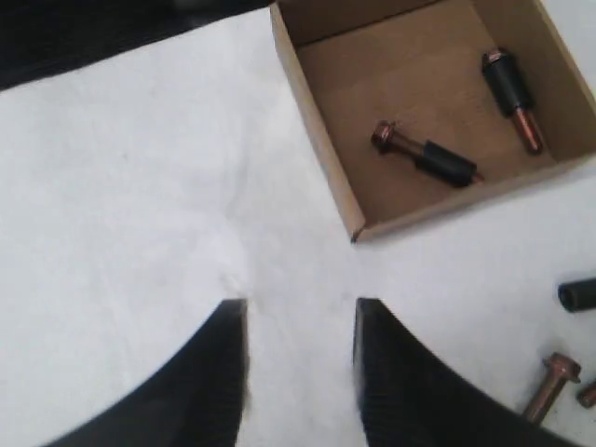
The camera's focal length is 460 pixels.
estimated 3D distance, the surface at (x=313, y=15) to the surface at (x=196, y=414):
30 centimetres.
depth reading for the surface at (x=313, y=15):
32 centimetres.
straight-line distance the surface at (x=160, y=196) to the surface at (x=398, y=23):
21 centimetres.
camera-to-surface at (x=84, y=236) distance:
31 centimetres.
